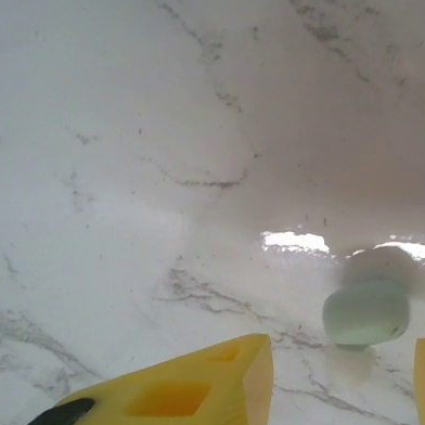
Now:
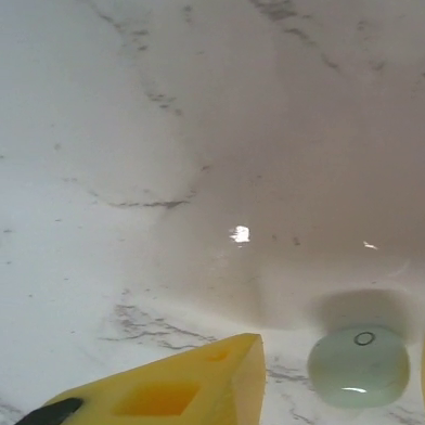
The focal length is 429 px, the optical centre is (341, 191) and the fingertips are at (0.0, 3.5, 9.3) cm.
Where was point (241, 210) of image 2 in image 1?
[282, 193]
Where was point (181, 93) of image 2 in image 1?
[243, 95]
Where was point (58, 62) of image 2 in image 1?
[149, 64]
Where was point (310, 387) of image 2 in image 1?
[327, 355]
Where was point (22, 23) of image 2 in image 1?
[127, 33]
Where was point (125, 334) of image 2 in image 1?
[174, 295]
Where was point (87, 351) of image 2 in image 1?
[141, 309]
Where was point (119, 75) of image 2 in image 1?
[196, 77]
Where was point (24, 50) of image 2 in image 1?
[125, 54]
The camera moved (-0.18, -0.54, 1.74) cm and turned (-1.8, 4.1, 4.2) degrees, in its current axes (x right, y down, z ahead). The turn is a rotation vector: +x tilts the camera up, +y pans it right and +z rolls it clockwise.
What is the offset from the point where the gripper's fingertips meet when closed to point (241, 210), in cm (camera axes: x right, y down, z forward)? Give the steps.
In image 1: (282, 193)
Lens distortion: small
Corrected for the turn = (282, 193) rotated by (1.8, -4.1, -4.2) degrees = (250, 185)
Shift in y = 185 - 210 = -25 px
Pixels from centre = 185 - 191 = -6 px
Depth = (focal length * move down - pixels from centre * move ahead) / shift = (429 * (-0.54) - (-6) * 1.74) / (-25) = (-231.66 - (-10.44)) / (-25) = -221.22 / (-25) = 8.8 cm
Right of the camera = (x - centre x) * depth / focal length = (241 - 341) * 8.8 / 429 = -2.1 cm
Down from the camera = (y - centre y) * depth / focal length = (210 - 191) * 8.8 / 429 = 0.4 cm
From the fingertips = (right, down, depth) - fingertips = (-2.1, 0.4, 8.8) - (0.0, 3.5, 9.3) = (-2.1, -3.1, -0.5) cm
Would the fingertips close on that exact spot? no
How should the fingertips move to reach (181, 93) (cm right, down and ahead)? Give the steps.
In image 1: (243, 95)
Lens distortion: small
Corrected for the turn = (243, 95) rotated by (1.8, -4.1, -4.2) degrees = (202, 87)
Shift in x = 202 - 181 = 21 px
Pixels from centre = 202 - 341 = -139 px
Depth = (focal length * move right - pixels from centre * move ahead) / shift = (429 * (-0.18) - (-139) * 1.74) / 21 = (-77.22 - (-241.86)) / 21 = 164.64 / 21 = 7.8 cm
Right of the camera = (x - centre x) * depth / focal length = (181 - 341) * 7.8 / 429 = -2.9 cm
Down from the camera = (y - centre y) * depth / focal length = (93 - 191) * 7.8 / 429 = -1.8 cm
From the fingertips = (right, down, depth) - fingertips = (-2.9, -1.8, 7.8) - (0.0, 3.5, 9.3) = (-2.9, -5.3, -1.5) cm
Would the fingertips close on that exact spot? no
